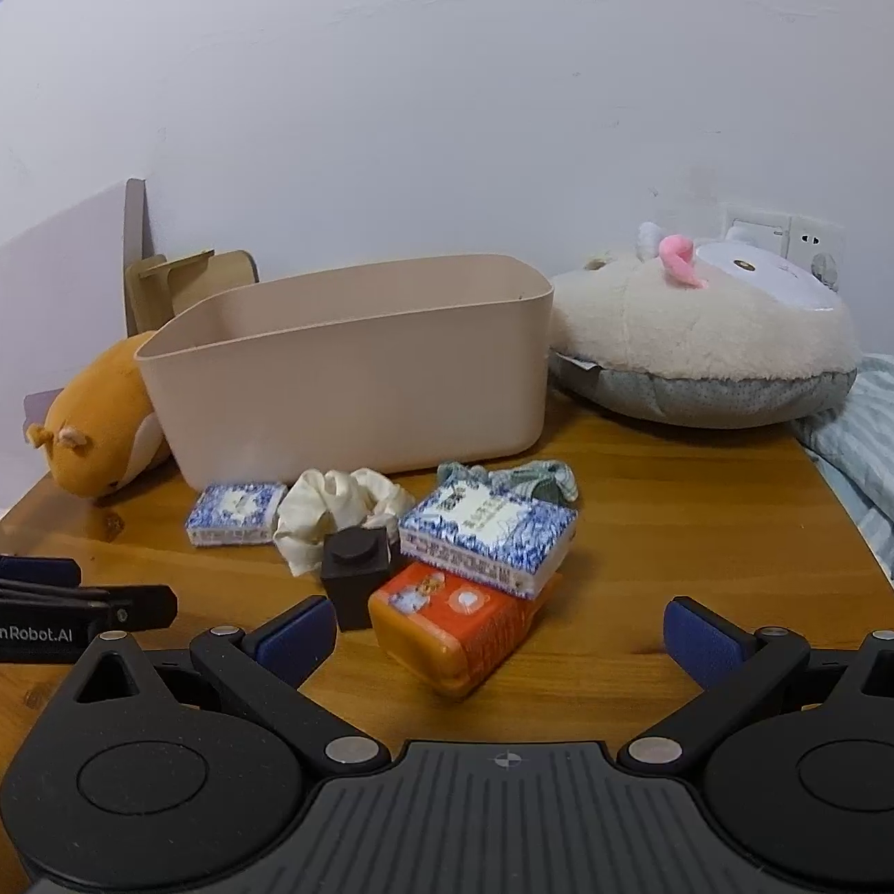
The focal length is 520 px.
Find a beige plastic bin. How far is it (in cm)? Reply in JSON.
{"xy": [358, 372], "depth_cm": 29.0}
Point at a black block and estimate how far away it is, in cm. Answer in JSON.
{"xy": [358, 568], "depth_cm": 22.2}
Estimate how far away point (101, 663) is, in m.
0.064
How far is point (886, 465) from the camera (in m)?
0.345
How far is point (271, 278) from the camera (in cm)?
59.3
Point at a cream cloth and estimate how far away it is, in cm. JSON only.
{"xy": [334, 506], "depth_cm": 24.9}
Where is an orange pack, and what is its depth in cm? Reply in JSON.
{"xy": [458, 619], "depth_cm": 19.7}
